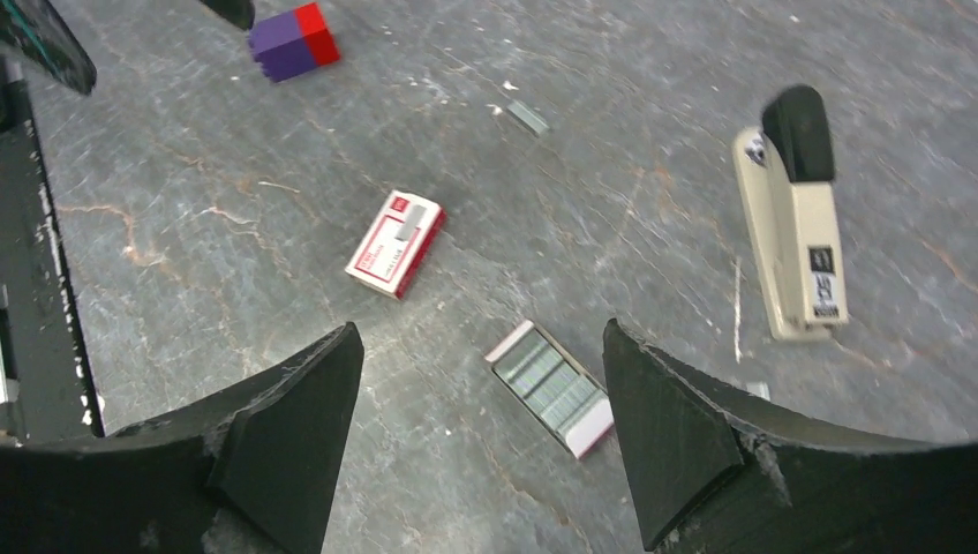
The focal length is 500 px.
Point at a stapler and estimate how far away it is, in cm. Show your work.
Pixel: (782, 149)
Edge pixels: (773, 101), (818, 339)
Size in pixels = √((818 − 773)² + (339 − 101)²) = 242 px
Actual size ≈ 14.8 cm
Depth = focal length × actual size ÷ size in pixels = 500 × 14.8 ÷ 242 = 30.6 cm
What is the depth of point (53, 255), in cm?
35.9
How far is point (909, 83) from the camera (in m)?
0.363
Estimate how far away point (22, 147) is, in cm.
39.6
